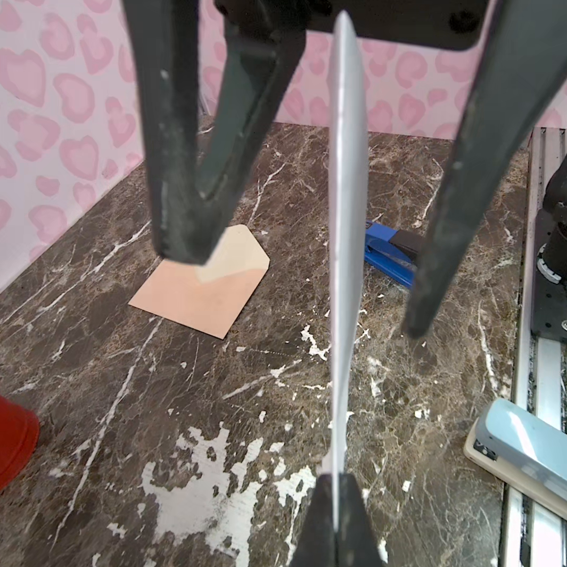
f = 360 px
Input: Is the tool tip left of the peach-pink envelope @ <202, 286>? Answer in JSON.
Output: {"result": false}
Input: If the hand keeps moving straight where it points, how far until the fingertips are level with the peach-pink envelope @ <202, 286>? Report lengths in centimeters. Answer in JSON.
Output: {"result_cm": 38.3}
